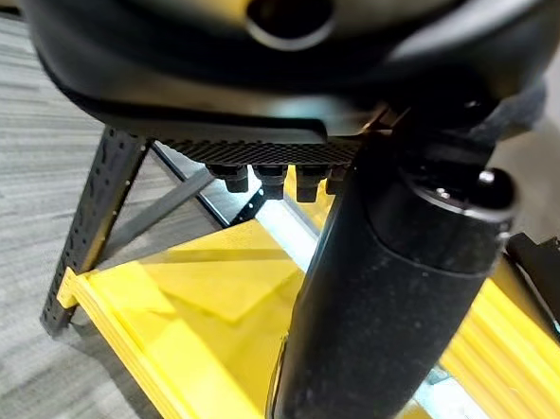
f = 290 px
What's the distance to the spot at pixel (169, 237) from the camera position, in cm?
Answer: 79.2
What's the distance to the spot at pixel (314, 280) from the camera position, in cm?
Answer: 8.8
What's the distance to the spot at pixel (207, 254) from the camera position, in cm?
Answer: 62.9
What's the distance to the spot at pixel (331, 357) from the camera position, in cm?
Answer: 8.4
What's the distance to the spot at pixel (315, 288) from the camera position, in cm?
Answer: 8.7
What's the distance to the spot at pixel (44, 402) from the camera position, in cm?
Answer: 49.2
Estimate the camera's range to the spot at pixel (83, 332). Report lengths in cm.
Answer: 59.3
